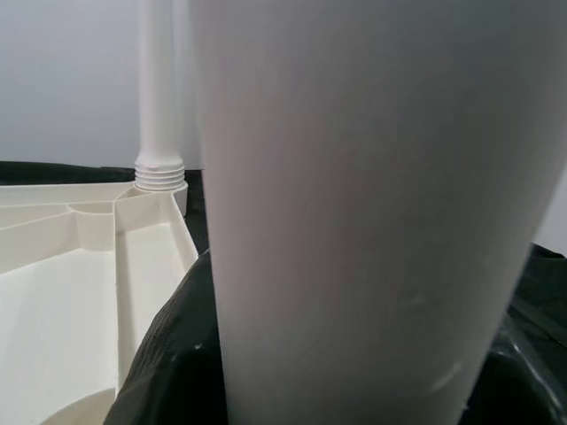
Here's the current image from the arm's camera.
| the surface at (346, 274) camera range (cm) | 5.1 |
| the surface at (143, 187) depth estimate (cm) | 41.7 |
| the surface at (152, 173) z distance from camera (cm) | 41.8 |
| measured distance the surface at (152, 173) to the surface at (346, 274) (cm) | 40.4 |
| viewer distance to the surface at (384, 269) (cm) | 5.1 |
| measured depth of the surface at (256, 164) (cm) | 5.0 |
